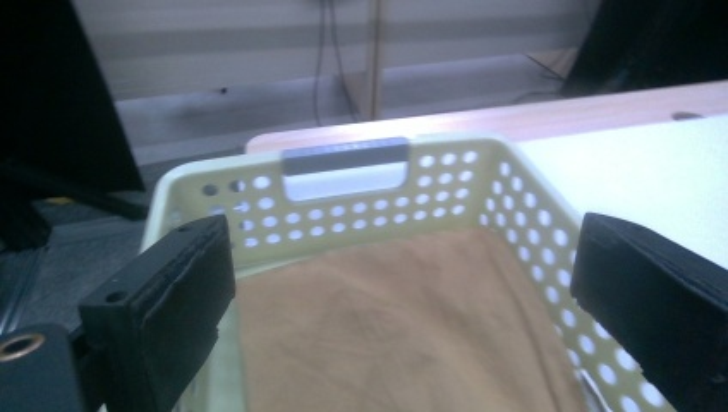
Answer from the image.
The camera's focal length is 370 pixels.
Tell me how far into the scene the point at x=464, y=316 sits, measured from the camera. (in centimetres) 21.2cm
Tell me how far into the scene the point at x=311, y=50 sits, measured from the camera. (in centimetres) 129.7cm
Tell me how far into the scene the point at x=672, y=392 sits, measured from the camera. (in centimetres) 6.9cm
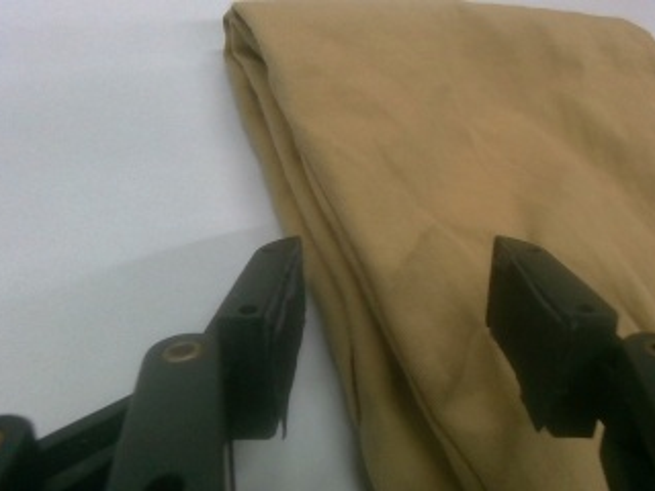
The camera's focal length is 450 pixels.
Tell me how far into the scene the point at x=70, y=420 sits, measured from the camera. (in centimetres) 8.6cm
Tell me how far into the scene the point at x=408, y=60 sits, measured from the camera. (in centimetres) 12.1cm
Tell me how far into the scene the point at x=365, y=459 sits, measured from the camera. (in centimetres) 9.1cm
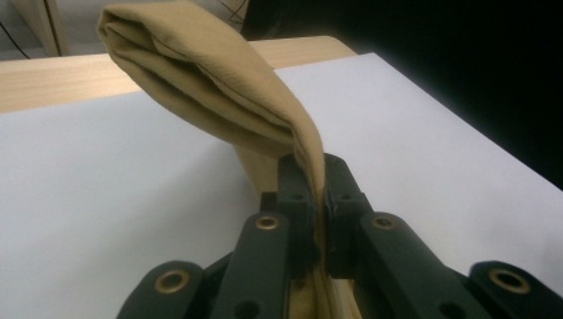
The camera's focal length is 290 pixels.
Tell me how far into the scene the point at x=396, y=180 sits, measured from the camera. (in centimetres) 31.7cm
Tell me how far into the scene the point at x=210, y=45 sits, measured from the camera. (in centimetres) 9.4cm
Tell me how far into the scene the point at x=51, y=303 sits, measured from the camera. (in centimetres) 15.7cm
